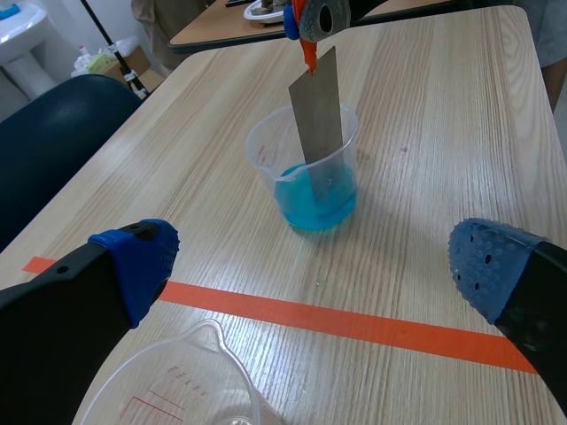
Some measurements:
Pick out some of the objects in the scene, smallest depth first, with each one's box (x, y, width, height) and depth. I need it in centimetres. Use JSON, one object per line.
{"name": "orange tape strip", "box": [24, 258, 511, 115], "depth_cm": 21.8}
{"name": "clear plastic measuring cup", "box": [81, 320, 202, 105], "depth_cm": 26.1}
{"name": "clear plastic measuring cup", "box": [245, 105, 113, 125], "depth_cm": 28.2}
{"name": "dark chair", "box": [0, 74, 142, 177], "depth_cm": 55.4}
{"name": "white plate", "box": [244, 0, 40, 24], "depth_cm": 67.6}
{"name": "white sink", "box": [0, 1, 55, 98], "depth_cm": 180.6}
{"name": "cardboard box", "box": [100, 46, 50, 39], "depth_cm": 204.8}

